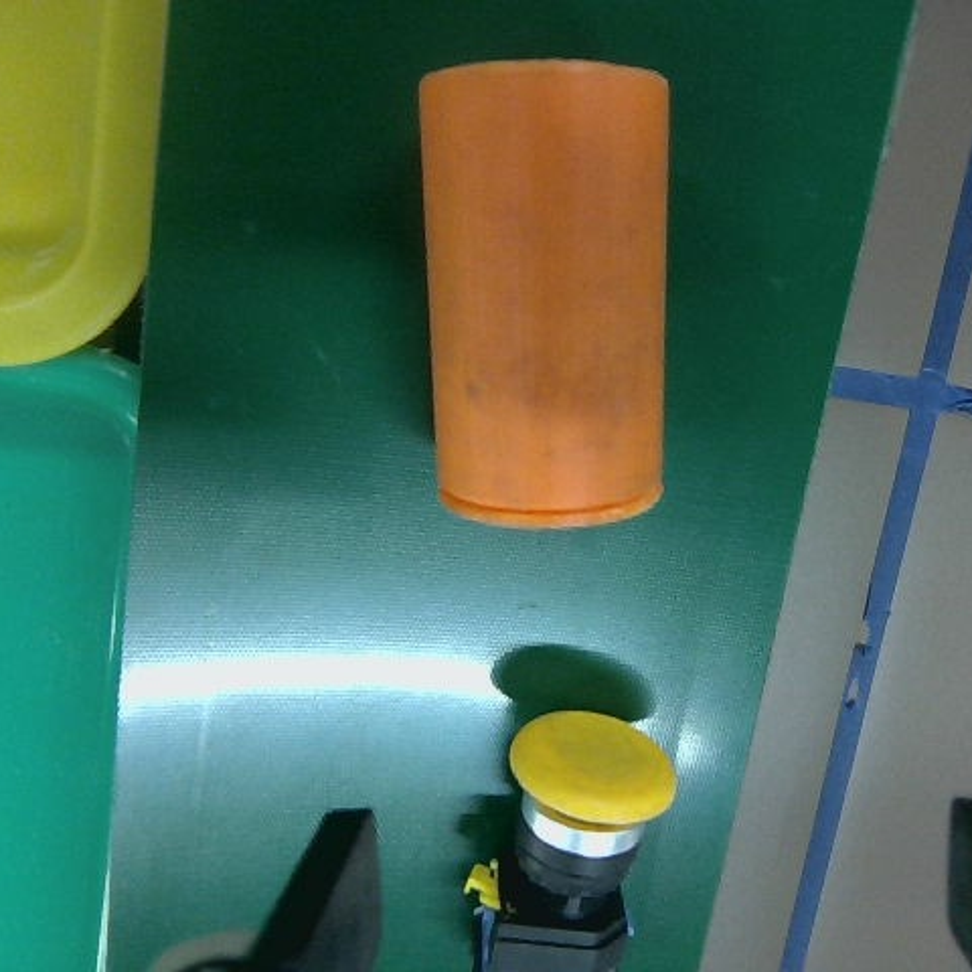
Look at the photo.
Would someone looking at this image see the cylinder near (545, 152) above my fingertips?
yes
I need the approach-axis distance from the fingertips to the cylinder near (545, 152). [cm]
1.3
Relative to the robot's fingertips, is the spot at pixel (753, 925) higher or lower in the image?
lower
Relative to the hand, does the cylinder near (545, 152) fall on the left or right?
left
